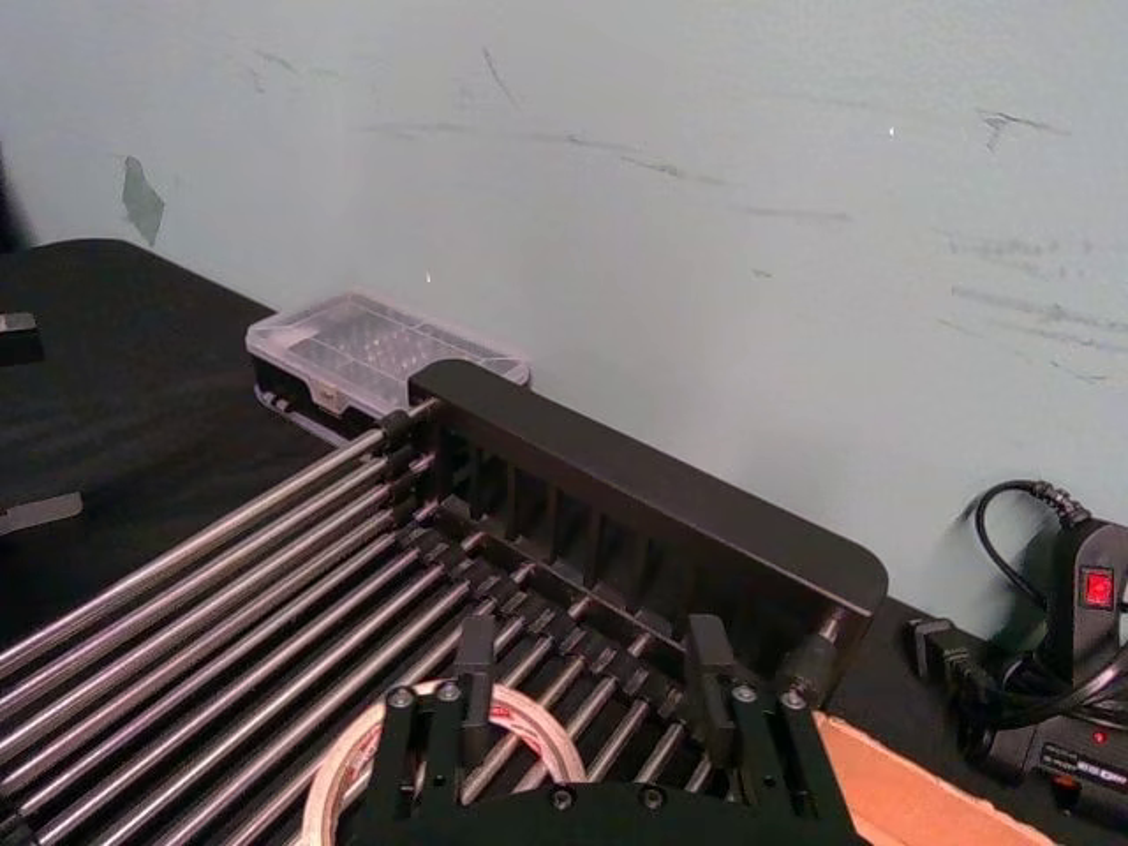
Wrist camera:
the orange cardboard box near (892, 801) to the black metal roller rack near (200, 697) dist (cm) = 26
